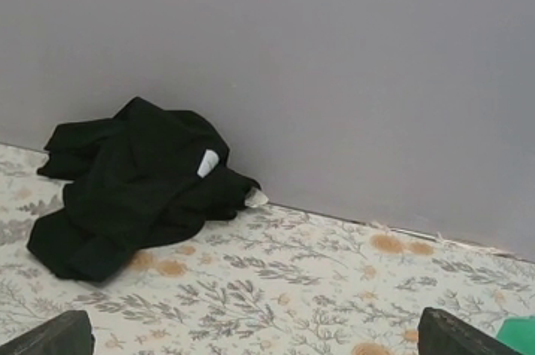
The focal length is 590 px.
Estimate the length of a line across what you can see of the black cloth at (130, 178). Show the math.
True size ~ 24.0 cm
Opposite edges: (35, 225), (219, 136)
Size in the image = sqrt((219 - 35)**2 + (225 - 136)**2) = 204 px
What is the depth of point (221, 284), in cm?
59.1
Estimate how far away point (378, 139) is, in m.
0.700
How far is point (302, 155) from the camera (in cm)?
73.8
